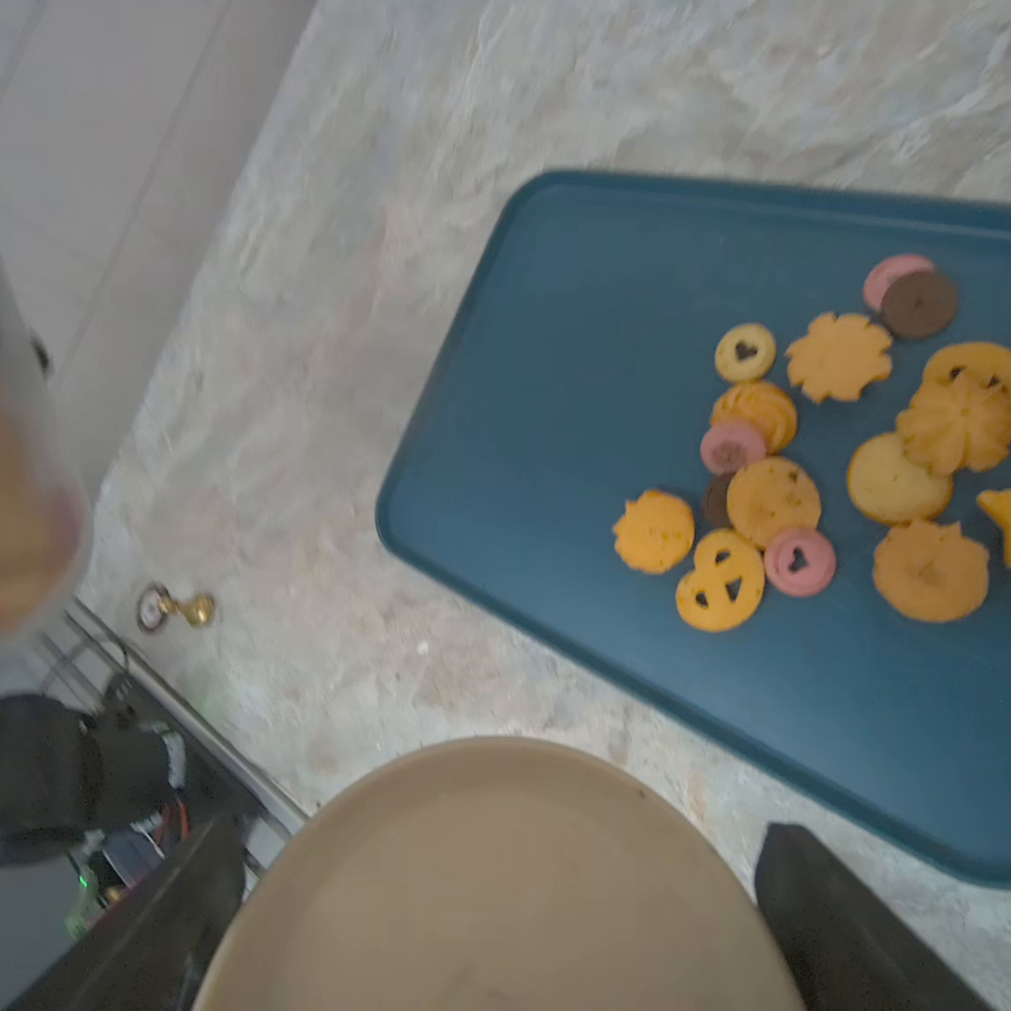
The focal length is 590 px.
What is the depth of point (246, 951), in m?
0.081
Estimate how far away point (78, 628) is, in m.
0.564
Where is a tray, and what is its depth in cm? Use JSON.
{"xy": [557, 391], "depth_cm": 38.0}
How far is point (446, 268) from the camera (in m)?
0.452
